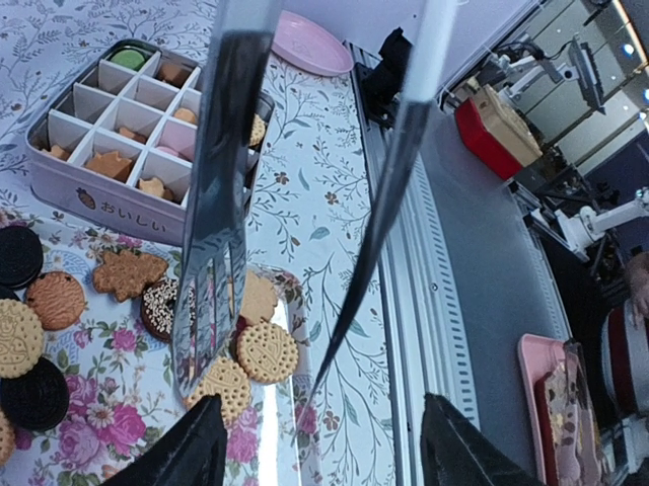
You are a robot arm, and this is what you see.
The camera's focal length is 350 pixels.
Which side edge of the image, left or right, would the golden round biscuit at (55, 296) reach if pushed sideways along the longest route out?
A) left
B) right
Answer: B)
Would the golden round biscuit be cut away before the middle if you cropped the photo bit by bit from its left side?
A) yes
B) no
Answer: A)
